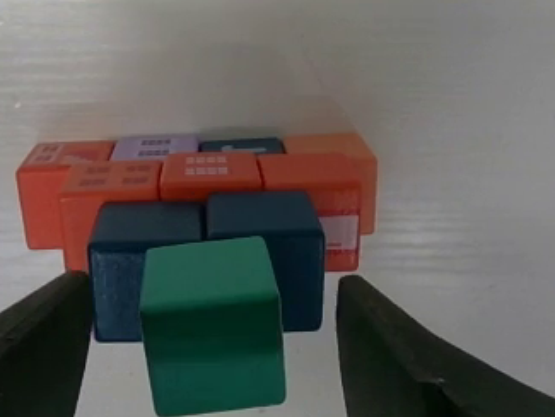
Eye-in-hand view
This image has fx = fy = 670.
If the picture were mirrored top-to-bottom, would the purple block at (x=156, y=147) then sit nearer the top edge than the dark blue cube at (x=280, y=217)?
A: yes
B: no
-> B
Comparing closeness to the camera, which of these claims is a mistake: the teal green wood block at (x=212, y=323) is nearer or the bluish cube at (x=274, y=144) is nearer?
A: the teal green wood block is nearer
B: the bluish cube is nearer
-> B
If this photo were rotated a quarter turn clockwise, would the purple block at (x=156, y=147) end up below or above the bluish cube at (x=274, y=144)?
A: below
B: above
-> B
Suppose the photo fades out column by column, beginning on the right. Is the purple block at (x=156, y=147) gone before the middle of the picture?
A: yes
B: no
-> B
